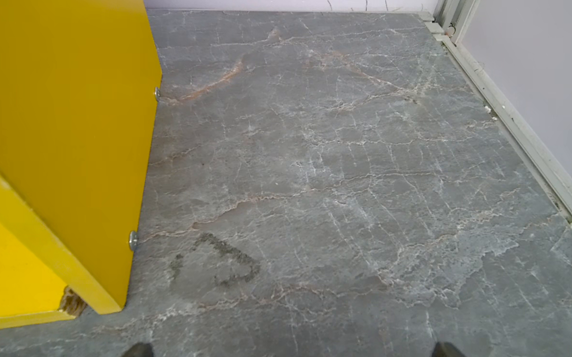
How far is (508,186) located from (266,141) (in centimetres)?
18.1

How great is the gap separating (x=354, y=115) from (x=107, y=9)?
0.607 ft

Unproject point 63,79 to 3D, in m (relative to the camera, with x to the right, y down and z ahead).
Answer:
(-0.088, -0.037, 0.129)

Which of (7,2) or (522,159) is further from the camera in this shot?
(522,159)

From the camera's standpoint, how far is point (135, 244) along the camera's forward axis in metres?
0.191

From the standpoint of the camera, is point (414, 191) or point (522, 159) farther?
point (522, 159)

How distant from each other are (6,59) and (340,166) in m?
0.188

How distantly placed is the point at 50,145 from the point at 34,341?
0.337 feet

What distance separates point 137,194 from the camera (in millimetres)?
201

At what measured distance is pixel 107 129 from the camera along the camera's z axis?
166 mm

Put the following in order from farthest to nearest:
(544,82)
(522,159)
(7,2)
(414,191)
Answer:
(544,82), (522,159), (414,191), (7,2)

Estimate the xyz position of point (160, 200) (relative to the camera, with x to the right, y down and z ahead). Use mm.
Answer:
(-81, 13, 211)

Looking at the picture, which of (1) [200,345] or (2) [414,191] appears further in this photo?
(2) [414,191]

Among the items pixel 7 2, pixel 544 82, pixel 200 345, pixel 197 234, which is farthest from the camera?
pixel 544 82

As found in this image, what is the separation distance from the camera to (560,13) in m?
0.266

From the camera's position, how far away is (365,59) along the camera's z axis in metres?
0.327

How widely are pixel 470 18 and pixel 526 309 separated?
0.310 meters

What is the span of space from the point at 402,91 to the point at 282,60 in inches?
4.64

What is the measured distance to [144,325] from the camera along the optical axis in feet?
0.543

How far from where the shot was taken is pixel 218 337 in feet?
0.534

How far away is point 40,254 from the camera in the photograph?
124 millimetres

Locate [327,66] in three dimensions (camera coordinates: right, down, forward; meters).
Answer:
(0.041, -0.103, 0.315)

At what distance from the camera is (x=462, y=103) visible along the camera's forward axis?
29.4cm
